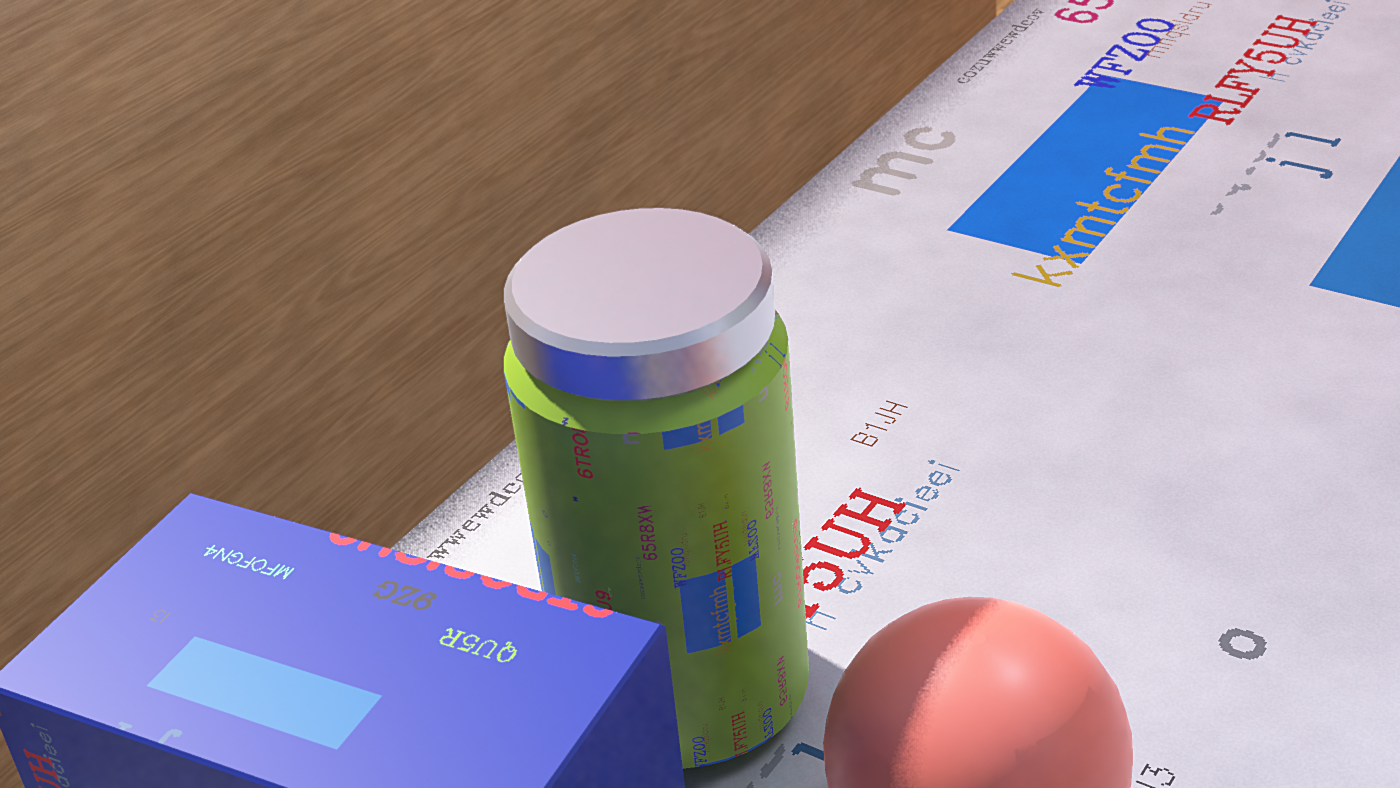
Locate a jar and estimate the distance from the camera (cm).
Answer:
(667, 455), 39.8 cm

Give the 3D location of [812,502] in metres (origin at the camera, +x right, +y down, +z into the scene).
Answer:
(0.032, 0.031, 0.540)

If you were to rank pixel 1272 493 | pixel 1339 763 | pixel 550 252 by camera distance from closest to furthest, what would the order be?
pixel 550 252 < pixel 1339 763 < pixel 1272 493

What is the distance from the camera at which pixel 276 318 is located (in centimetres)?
80.3

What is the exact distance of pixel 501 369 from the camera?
3.118ft

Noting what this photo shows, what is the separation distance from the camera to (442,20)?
841mm

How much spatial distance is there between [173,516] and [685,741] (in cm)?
12.9

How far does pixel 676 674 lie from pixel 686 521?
0.147 feet

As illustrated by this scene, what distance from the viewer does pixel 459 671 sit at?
37.3cm

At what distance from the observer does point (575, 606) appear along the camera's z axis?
385 millimetres

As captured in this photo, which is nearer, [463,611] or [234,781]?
[234,781]

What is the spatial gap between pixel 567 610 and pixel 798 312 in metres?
0.25

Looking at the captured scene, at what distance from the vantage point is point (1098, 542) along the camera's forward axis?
1.693 feet

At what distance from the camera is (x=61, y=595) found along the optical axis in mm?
742

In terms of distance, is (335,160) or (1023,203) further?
(335,160)

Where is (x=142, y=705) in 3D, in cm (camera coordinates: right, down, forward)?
(-11.0, 6.1, 37.2)

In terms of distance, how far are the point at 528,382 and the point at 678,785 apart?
0.302 feet

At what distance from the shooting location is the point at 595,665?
371mm
